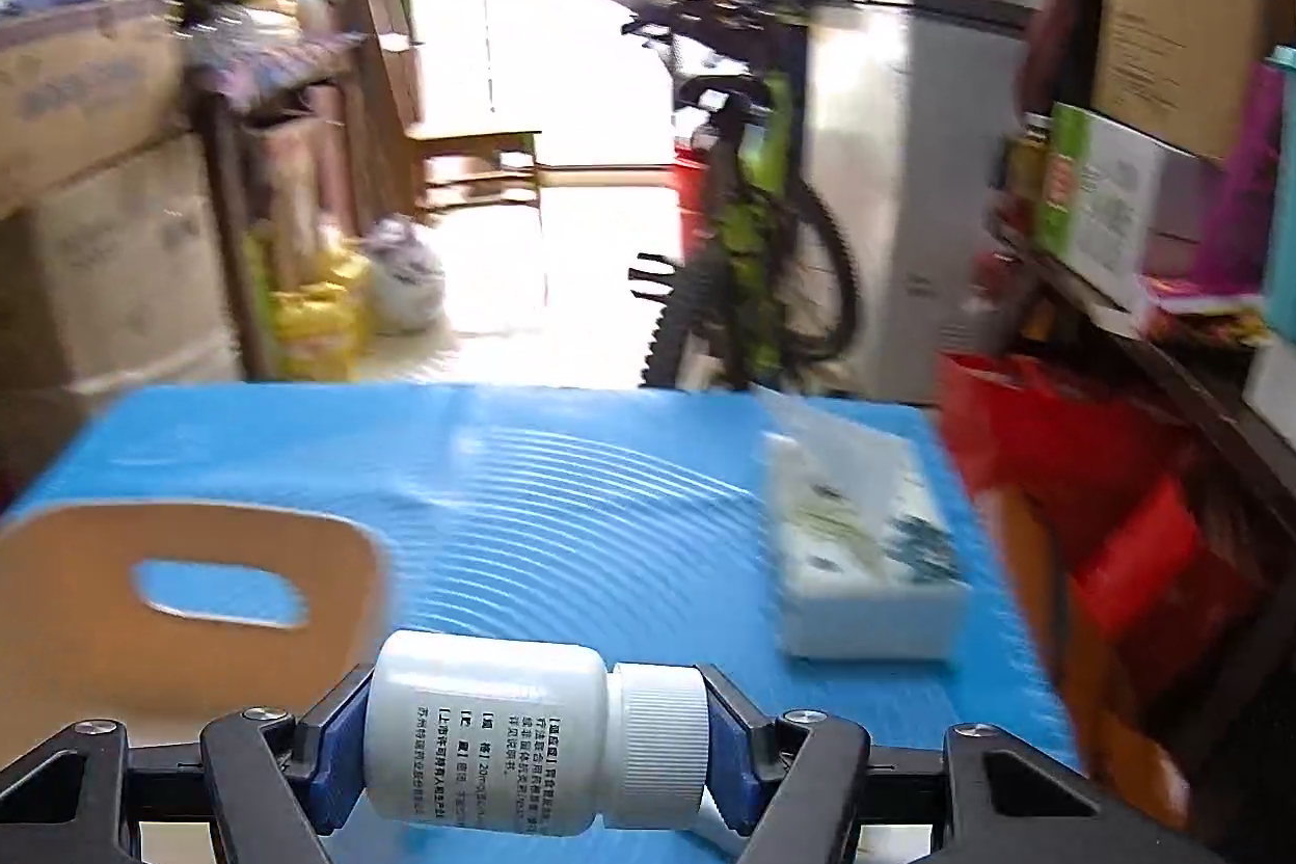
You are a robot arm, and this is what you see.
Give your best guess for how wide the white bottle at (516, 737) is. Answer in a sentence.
To fit around the white bottle at (516, 737), the fingers should spread 3.0 cm.

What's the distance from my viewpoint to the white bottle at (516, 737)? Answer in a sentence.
The camera's distance to the white bottle at (516, 737) comes out to 11.1 cm.

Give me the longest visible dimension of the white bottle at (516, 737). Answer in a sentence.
The actual length of the white bottle at (516, 737) is close to 5.2 cm.

